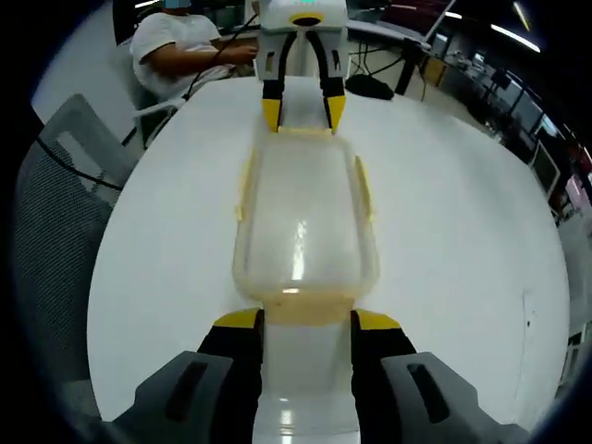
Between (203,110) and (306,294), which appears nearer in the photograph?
(306,294)

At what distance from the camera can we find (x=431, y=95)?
2299 millimetres

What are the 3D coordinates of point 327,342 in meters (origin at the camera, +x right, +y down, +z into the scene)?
(0.017, 0.083, 0.119)

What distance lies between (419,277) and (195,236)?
19.7 cm

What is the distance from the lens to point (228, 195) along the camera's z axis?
171 mm

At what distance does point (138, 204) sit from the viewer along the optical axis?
161mm

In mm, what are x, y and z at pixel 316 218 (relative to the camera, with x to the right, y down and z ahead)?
(11, -5, 164)

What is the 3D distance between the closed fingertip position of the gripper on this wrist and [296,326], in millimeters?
24

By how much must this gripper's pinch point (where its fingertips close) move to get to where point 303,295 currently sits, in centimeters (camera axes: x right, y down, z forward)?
(-1.1, -0.6, 0.3)

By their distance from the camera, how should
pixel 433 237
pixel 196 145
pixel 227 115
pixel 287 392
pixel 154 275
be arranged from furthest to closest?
pixel 227 115 → pixel 196 145 → pixel 433 237 → pixel 154 275 → pixel 287 392

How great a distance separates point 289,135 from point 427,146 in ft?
0.684

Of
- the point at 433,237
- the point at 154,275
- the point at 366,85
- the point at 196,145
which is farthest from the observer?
the point at 366,85

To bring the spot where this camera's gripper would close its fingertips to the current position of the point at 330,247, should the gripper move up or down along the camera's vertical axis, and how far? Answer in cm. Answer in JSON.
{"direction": "up", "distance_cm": 3.7}

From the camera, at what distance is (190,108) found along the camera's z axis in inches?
10.10

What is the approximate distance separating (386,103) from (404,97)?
0.102 meters

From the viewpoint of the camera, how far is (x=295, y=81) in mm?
311

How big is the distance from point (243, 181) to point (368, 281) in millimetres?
133

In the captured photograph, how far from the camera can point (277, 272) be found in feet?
0.461

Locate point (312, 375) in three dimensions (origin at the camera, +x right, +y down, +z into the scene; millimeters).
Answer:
(6, 105, 106)

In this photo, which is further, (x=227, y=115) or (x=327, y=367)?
(x=227, y=115)

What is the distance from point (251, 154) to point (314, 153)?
6.9 cm

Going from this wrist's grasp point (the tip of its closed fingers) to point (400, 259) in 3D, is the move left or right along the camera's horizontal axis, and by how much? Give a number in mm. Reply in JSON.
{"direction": "right", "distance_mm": 71}

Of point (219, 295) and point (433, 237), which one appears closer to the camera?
point (219, 295)

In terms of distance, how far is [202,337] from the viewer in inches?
4.46

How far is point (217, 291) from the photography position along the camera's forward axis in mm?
131

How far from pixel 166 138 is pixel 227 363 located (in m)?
0.298

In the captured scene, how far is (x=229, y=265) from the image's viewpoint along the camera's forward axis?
0.141 meters
